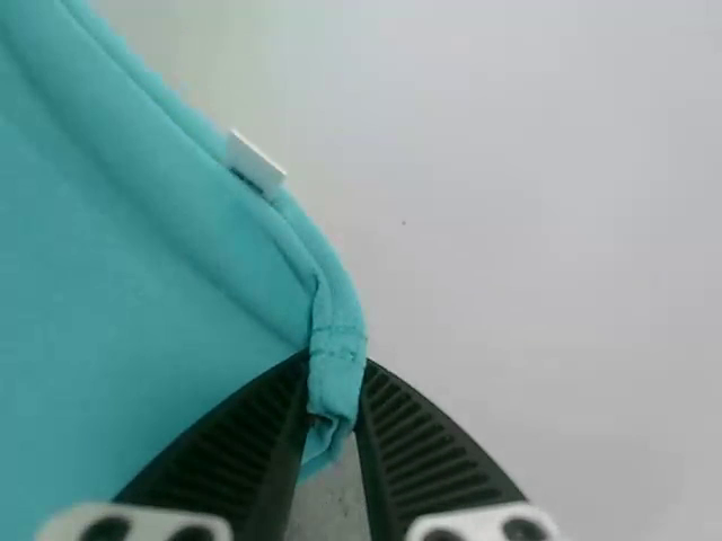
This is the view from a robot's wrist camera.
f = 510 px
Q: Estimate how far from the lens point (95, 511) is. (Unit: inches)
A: Approx. 2.9 inches.
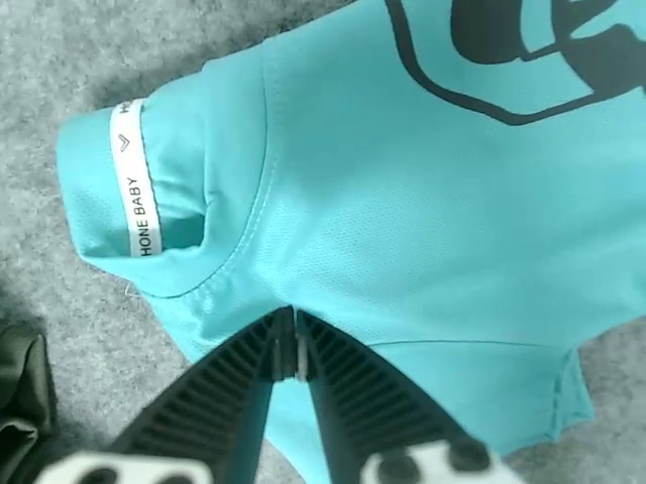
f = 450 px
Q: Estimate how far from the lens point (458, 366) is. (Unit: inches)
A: Approx. 7.4 inches.
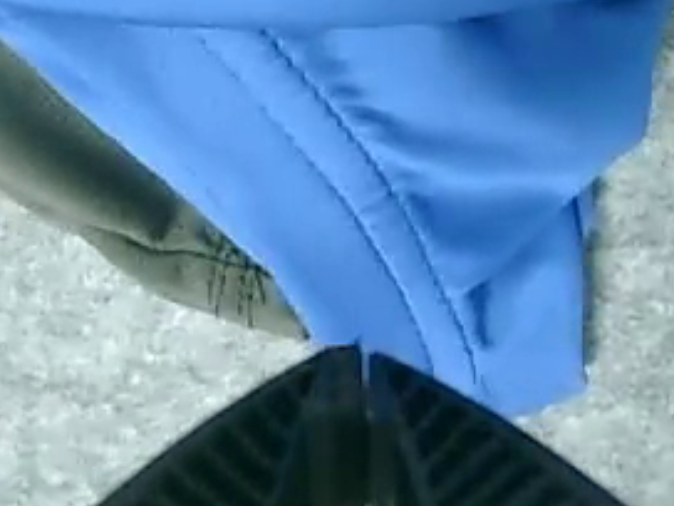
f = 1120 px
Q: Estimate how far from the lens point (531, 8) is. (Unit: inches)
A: Approx. 6.3 inches.
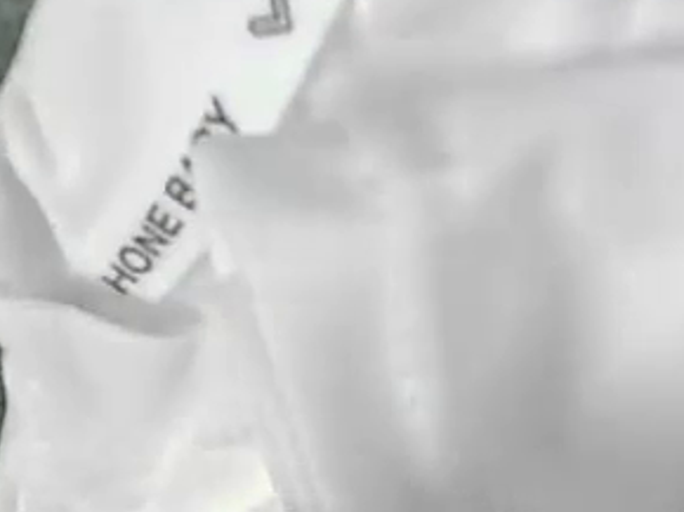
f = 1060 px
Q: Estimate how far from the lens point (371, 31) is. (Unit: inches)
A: Approx. 4.4 inches.
